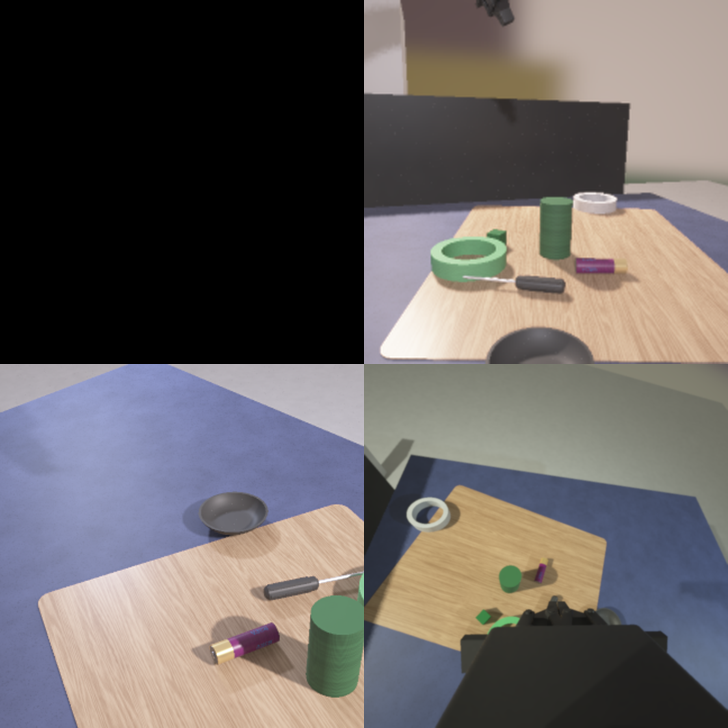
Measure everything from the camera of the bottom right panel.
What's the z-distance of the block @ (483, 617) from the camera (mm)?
About 388 mm.
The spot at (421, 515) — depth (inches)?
The spot at (421, 515) sits about 19.0 in away.
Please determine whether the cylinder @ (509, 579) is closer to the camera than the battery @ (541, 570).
Yes.
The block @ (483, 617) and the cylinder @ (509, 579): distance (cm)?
About 11.1 cm apart.
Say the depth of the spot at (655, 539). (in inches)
It's 24.4 in away.
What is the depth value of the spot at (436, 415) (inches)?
Around 77.4 in.
